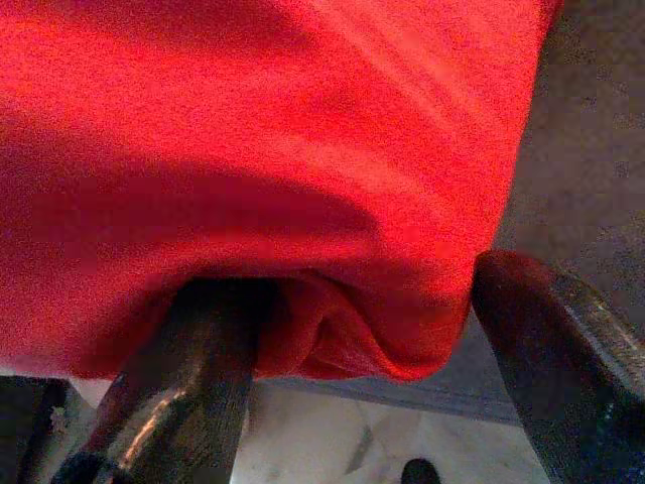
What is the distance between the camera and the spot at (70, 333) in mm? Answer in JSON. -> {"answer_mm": 68}
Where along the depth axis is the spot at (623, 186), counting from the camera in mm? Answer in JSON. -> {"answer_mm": 253}
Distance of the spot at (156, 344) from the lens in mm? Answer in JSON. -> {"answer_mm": 62}
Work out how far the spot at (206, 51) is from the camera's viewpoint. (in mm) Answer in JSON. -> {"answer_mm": 62}
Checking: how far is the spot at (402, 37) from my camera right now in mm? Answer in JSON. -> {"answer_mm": 79}
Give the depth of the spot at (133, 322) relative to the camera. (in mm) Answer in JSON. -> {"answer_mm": 70}
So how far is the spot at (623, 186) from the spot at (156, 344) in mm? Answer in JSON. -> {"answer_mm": 292}
